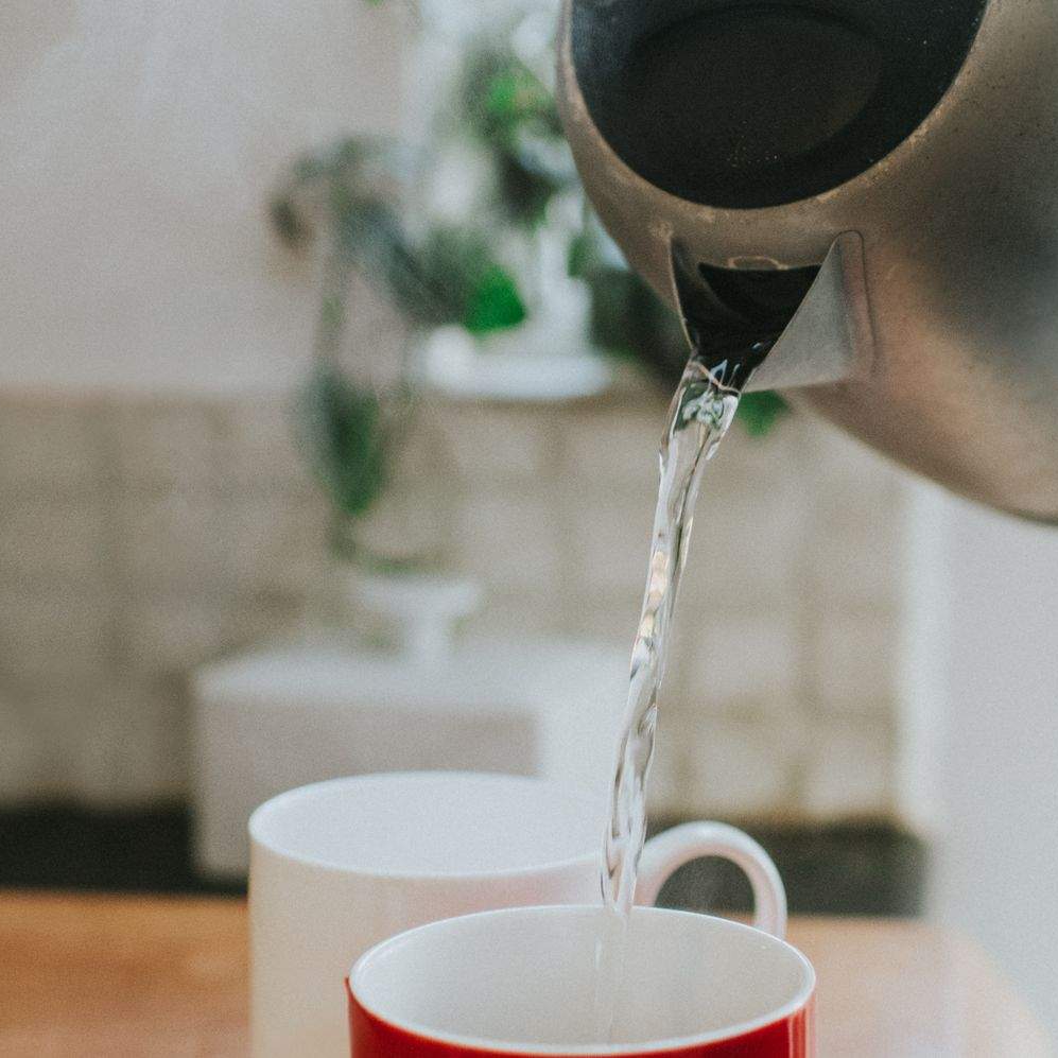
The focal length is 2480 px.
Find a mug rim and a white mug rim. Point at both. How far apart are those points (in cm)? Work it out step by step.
Mug rim: at (584, 1047), depth ≈ 45.2 cm
White mug rim: at (392, 872), depth ≈ 50.8 cm
Gap across the image ≈ 5.0 cm
Depth gap = 50.8 - 45.2 = 5.6 cm
Total distance = √(gap across the image² + depth gap²) = √(5.0² + 5.6²) = 7.5 cm
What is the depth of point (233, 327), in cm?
69.7
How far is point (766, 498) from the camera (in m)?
1.150
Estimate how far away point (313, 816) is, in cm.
54.6
